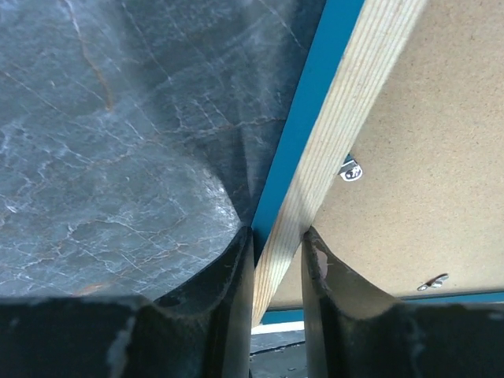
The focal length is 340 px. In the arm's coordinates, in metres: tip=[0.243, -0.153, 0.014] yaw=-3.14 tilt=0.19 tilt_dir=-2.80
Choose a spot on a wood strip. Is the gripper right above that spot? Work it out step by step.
Wood strip: pixel (387, 17)
Spot straight below the gripper: (278, 232)
Offset right in the image ≈ 0.029 m
Offset up in the image ≈ 0.088 m
Image right, in the arm's axes = (cos(yaw), sin(yaw)) = (cos(-3.14), sin(-3.14)) = (-1.000, -0.002)
Image up, in the arm's axes = (-sin(yaw), cos(yaw)) = (0.002, -1.000)
Move = offset right * image right + offset up * image up = 0.029 * (-1.000, -0.002) + 0.088 * (0.002, -1.000) = (-0.029, -0.088) m
Goal = tip + move = (0.243, -0.153) + (-0.029, -0.088) = (0.214, -0.241) m
Distance to move = sqrt((-0.029)^2 + (-0.088)^2) = 0.093 m
Lined up (within 0.02 m)? 0.093 >= 0.02, so no
